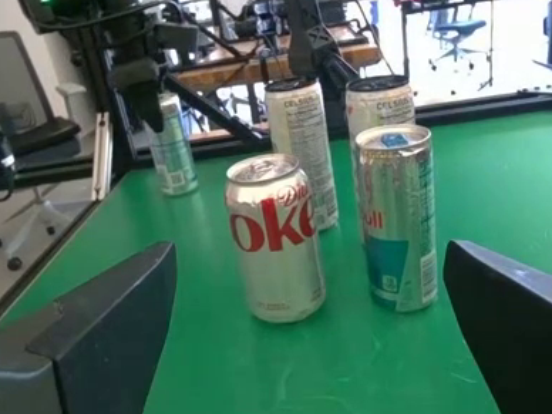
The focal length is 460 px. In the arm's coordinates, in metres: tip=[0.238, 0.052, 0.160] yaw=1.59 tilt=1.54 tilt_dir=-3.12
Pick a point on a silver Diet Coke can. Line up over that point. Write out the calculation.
Silver Diet Coke can: at (269, 195)
Going straight down, the gripper lands: below the picture
Error right in the picture ≈ -0.027 m
Error up in the picture ≈ 0.208 m
Picture right, in the arm's axes = (cos(yaw), sin(yaw)) = (cos(1.59), sin(1.59)) = (-0.019, 1.000)
Picture up, in the arm's axes = (-sin(yaw), cos(yaw)) = (-1.000, -0.019)
Move = error right × picture right + error up × picture up = -0.027 × (-0.019, 1.000) + 0.208 × (-1.000, -0.019) = (-0.207, -0.031) m
New position = tip + move = (0.238, 0.052) + (-0.207, -0.031) = (0.031, 0.021) m
Length of the move = √((-0.207)² + (-0.031)²) = 0.209 m
Lined up to begin with (within 0.02 m)? 0.209 ≥ 0.02, so no
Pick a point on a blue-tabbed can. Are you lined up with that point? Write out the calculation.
Blue-tabbed can: at (391, 145)
Going straight down, the gripper lands: below the picture
Error right in the picture ≈ 0.061 m
Error up in the picture ≈ 0.211 m
Picture right, in the arm's axes = (cos(yaw), sin(yaw)) = (cos(1.59), sin(1.59)) = (-0.019, 1.000)
Picture up, in the arm's axes = (-sin(yaw), cos(yaw)) = (-1.000, -0.019)
Move = error right × picture right + error up × picture up = 0.061 × (-0.019, 1.000) + 0.211 × (-1.000, -0.019) = (-0.212, 0.057) m
New position = tip + move = (0.238, 0.052) + (-0.212, 0.057) = (0.026, 0.109) m
Length of the move = √((-0.212)² + 0.057²) = 0.220 m
Lined up (within 0.02 m)? 0.220 ≥ 0.02, so no
